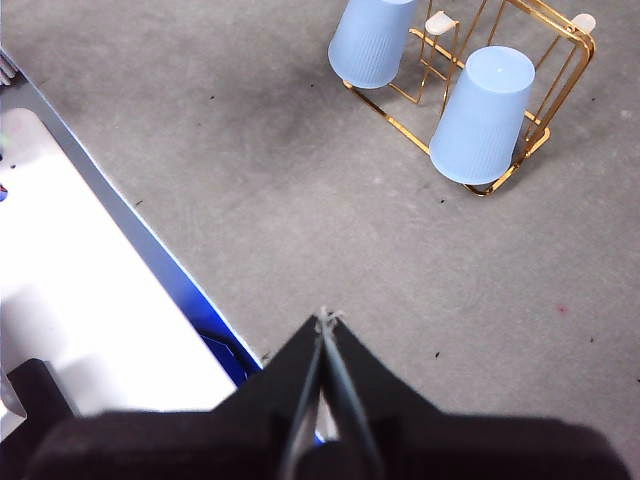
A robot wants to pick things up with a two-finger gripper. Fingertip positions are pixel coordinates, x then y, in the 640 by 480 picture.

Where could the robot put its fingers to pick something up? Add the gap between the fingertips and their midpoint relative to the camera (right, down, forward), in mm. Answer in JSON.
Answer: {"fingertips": [[440, 86], [533, 123]], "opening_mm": 84, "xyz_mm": [136, -115, 390]}

